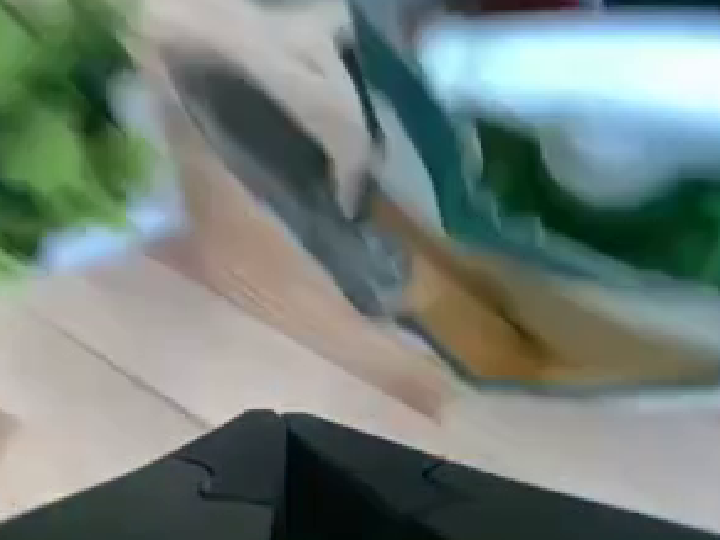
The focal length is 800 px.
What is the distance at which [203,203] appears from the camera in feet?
1.016

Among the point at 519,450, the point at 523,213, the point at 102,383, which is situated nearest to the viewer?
the point at 523,213

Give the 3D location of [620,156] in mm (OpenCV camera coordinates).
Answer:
(39, -17, 133)

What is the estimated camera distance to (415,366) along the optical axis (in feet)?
0.952

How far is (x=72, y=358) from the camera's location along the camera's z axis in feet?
1.026

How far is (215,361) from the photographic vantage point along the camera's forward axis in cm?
30.3

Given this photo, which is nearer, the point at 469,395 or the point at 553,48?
the point at 553,48

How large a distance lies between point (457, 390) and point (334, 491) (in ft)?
0.690

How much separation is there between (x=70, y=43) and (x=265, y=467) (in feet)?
0.563

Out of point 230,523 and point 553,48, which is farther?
point 553,48

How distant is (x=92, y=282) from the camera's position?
0.314 meters

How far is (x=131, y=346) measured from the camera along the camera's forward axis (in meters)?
0.309

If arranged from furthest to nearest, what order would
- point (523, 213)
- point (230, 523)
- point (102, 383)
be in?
point (102, 383), point (523, 213), point (230, 523)

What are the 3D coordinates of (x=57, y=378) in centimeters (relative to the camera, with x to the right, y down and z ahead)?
(-12.4, 4.4, 31.3)

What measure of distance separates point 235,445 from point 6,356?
268 millimetres

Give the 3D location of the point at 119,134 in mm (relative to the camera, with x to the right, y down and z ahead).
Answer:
(-65, -37, 212)

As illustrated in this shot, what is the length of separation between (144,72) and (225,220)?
2.80 inches

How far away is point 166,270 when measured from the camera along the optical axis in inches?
12.20

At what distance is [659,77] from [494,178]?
3.0cm

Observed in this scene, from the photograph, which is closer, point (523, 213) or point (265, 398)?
point (523, 213)

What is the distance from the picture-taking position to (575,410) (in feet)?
0.921

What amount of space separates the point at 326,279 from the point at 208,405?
0.217 ft

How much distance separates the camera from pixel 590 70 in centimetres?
12.8
